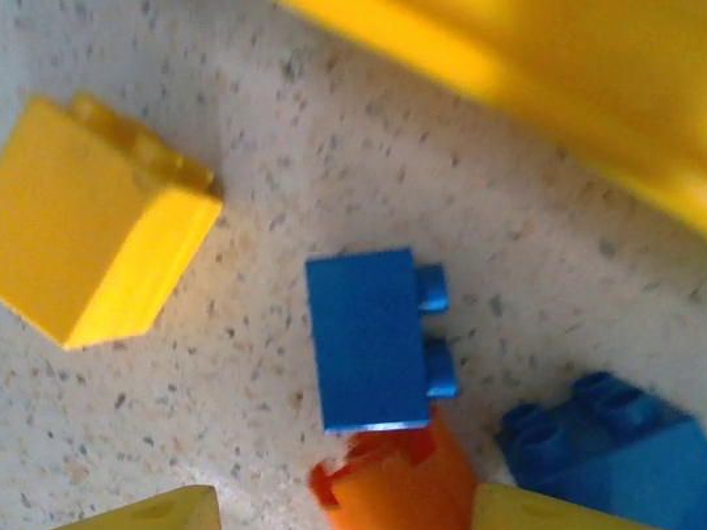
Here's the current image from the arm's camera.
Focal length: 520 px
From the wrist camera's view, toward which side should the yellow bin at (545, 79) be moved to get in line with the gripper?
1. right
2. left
2
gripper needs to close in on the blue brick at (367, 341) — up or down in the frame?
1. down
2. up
2
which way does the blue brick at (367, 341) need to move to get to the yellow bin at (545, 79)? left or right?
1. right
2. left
1
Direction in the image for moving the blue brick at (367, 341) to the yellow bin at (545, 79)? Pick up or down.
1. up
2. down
1
